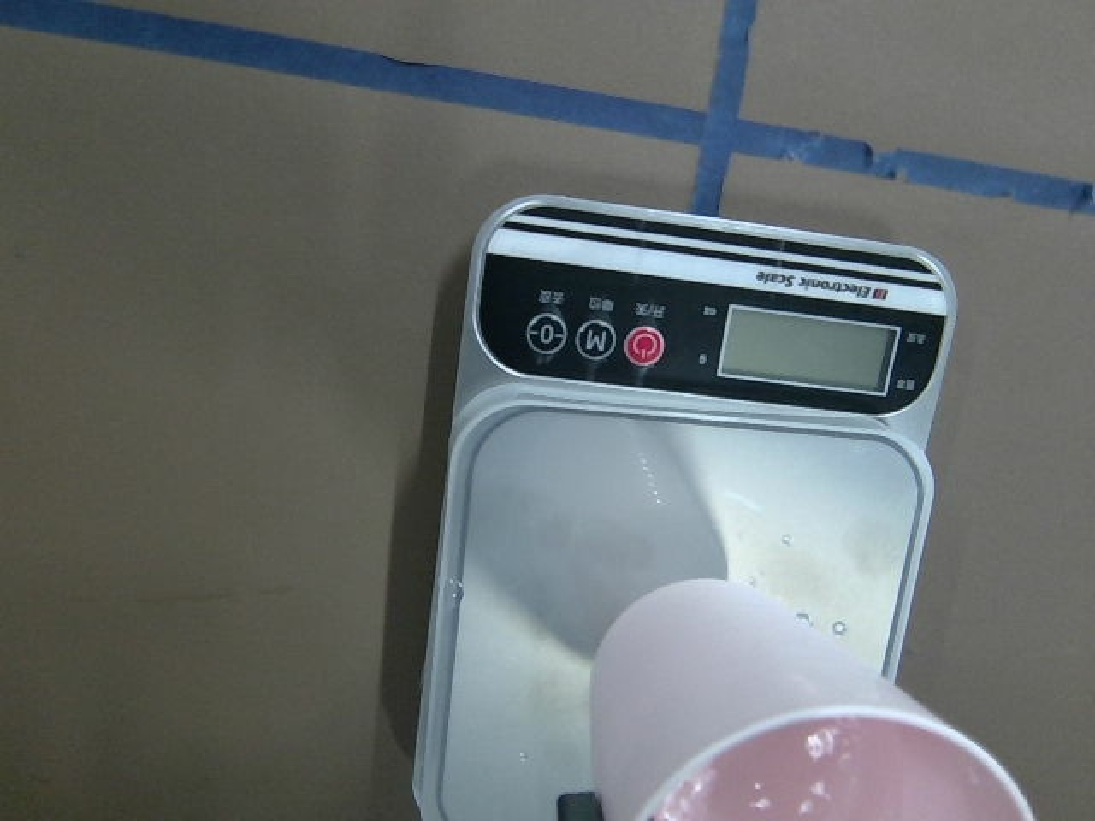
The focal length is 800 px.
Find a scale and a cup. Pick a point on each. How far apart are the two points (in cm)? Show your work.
Scale: pixel (697, 397), depth ~ 23.7 cm
Cup: pixel (736, 714), depth ~ 14.7 cm
Difference across the image ~ 6.1 cm
Depth difference = 23.7 - 14.7 = 9.0 cm
Distance = sqrt(difference across the image**2 + depth difference**2) = sqrt(6.1**2 + 9.0**2) = 10.9 cm
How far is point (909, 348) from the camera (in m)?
0.242
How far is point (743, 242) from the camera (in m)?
0.231
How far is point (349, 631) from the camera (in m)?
0.262
